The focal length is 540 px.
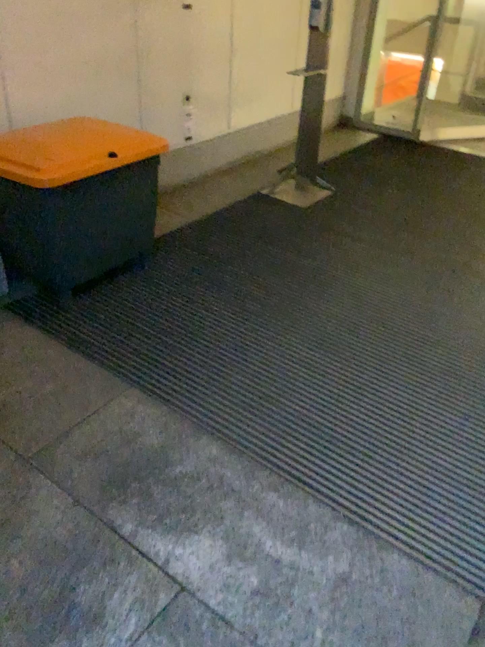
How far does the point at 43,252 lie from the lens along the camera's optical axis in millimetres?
2375

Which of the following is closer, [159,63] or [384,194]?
[159,63]

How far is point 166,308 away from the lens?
2.65 m

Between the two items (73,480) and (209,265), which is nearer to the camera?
(73,480)

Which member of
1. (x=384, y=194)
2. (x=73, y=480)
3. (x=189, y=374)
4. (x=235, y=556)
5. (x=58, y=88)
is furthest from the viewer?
(x=384, y=194)

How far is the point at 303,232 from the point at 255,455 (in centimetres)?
192

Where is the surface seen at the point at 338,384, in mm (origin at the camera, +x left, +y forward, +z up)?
(-404, 2234, -282)

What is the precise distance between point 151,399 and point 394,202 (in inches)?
106

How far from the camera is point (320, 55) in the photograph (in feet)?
11.5

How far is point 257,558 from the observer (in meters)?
1.55

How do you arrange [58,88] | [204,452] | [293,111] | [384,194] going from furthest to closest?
1. [293,111]
2. [384,194]
3. [58,88]
4. [204,452]

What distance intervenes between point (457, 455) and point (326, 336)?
81 centimetres

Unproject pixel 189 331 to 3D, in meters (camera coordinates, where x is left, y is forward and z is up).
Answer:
(0.24, 2.50, -0.07)

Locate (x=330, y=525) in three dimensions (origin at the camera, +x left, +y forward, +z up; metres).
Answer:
(-0.28, 1.66, -0.65)

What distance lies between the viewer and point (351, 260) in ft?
10.4

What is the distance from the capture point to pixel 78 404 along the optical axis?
205cm

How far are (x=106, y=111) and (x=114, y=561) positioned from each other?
8.39ft

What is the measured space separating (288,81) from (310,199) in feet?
4.69

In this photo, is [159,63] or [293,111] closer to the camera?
[159,63]

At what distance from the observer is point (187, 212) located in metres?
3.63

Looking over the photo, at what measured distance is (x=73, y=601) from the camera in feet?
4.67

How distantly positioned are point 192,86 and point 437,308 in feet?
7.34

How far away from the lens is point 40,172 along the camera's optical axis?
2176 mm
